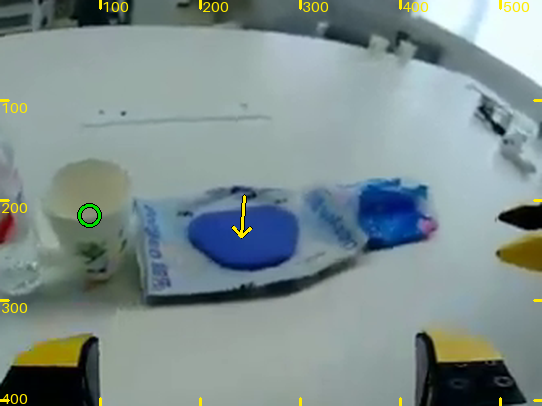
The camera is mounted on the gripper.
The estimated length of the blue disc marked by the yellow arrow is 4.0 in.
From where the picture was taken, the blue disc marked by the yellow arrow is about 12.4 in away.
